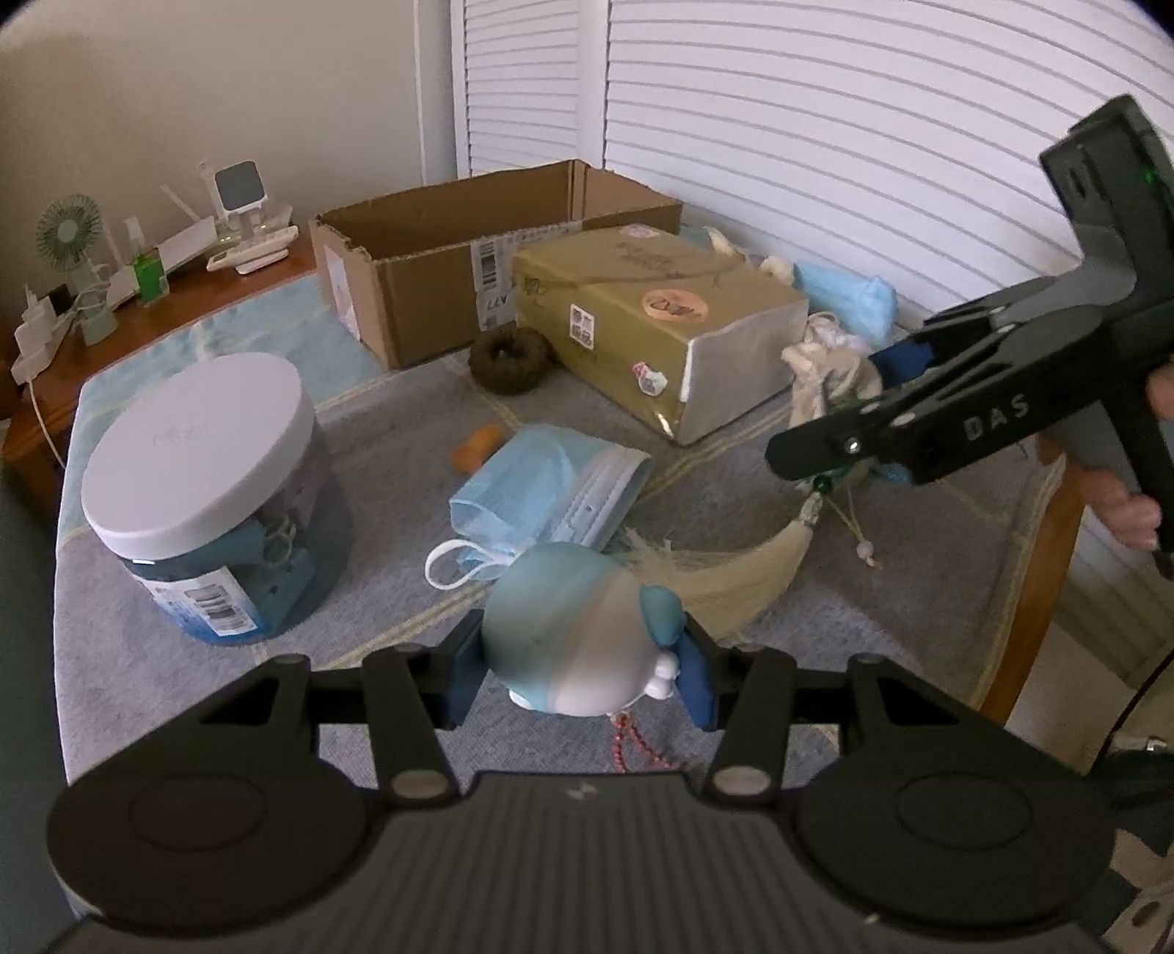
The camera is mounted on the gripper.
**Roughly where is the round blue-and-white plush toy relative to the camera, in inches? Use x right, y down, z forward for the axes and give x, y, z.**
(-0.1, 1.3, 4.9)

**Tell me the x, y and z of the white-lidded jar as seen from the camera, in inches, with x right, y down, z forward.**
(-4.3, 0.1, 5.3)

